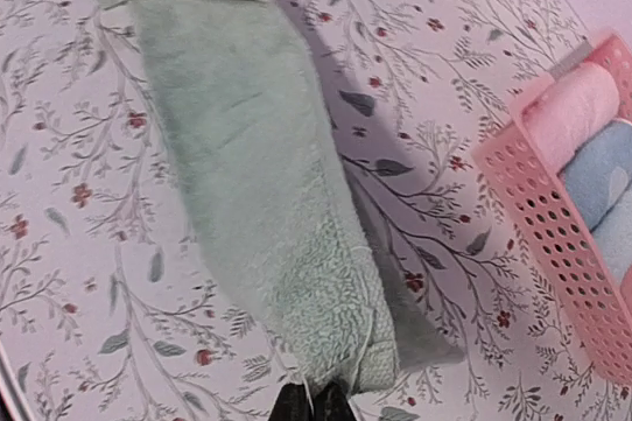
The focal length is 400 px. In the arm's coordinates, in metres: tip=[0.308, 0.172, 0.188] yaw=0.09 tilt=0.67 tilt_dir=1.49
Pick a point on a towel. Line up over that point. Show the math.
Towel: at (598, 175)
Going straight down, the gripper lands at: (276, 327)
Offset right in the picture ≈ 0.266 m
Offset up in the picture ≈ 0.102 m
Picture right, in the arm's axes = (cos(yaw), sin(yaw)) = (cos(0.09), sin(0.09)) = (0.996, 0.090)
Picture up, in the arm's axes = (-sin(yaw), cos(yaw)) = (-0.090, 0.996)
Move = offset right · picture right + offset up · picture up = 0.266 · (0.996, 0.090) + 0.102 · (-0.090, 0.996) = (0.256, 0.126) m
Goal = tip + move = (0.308, 0.172) + (0.256, 0.126) = (0.564, 0.298) m
Length of the move = √(0.256² + 0.126²) = 0.285 m
Lined up before moving (within 0.02 m)? 0.285 ≥ 0.02, so no
